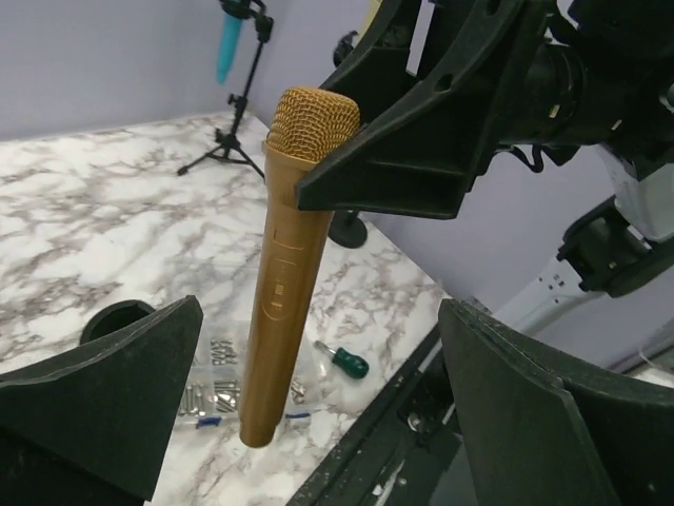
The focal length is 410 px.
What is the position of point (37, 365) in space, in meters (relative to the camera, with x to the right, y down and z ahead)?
(-0.066, 0.023, 0.088)

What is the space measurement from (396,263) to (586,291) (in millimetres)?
477

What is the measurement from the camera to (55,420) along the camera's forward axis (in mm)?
72

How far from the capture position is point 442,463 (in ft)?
2.10

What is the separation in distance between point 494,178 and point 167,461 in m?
0.74

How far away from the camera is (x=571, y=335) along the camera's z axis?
836 mm

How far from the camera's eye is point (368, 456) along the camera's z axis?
595 millimetres

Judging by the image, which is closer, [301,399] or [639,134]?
[639,134]

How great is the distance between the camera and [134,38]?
71.6 centimetres

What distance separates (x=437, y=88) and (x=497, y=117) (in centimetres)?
3.0

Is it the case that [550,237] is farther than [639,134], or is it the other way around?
[550,237]

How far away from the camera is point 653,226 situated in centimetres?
40.0

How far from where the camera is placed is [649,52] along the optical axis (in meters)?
0.21

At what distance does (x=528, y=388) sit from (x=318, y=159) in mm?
142

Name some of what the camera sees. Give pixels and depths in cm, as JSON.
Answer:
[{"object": "microphone", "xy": [284, 274], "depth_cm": 22.6}]

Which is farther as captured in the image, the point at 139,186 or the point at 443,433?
the point at 139,186

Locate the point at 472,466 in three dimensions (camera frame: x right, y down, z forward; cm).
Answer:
(3.8, 5.9, 11.6)

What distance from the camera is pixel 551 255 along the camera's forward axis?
2.714 feet
